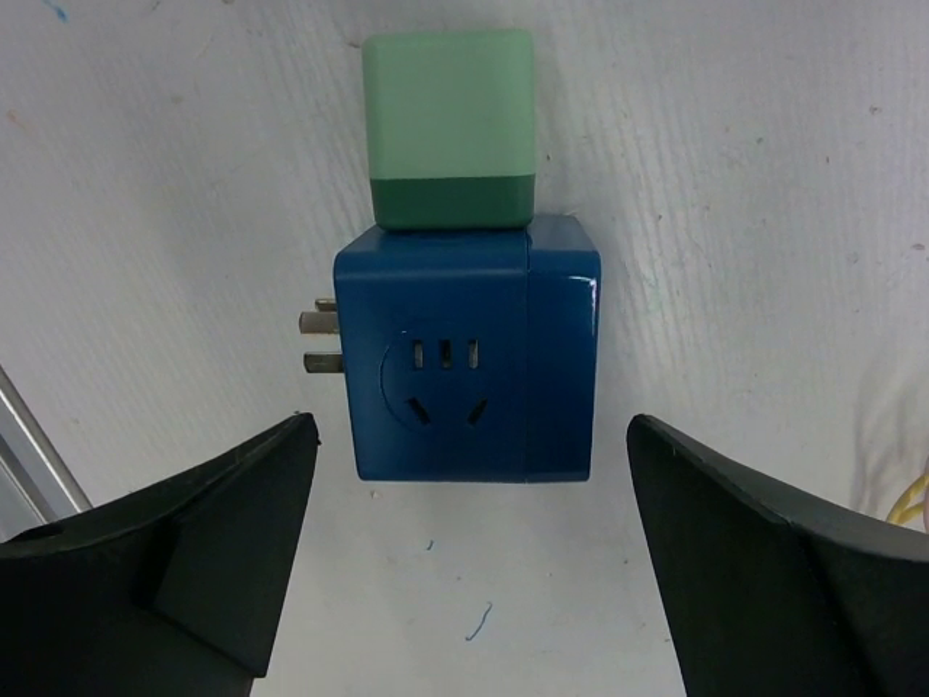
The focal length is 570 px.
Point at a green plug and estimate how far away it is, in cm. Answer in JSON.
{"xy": [446, 131], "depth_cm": 13.2}
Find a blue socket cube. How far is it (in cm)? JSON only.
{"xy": [468, 356], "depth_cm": 12.9}
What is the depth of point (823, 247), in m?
0.17
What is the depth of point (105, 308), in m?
0.19
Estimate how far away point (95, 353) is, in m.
0.20
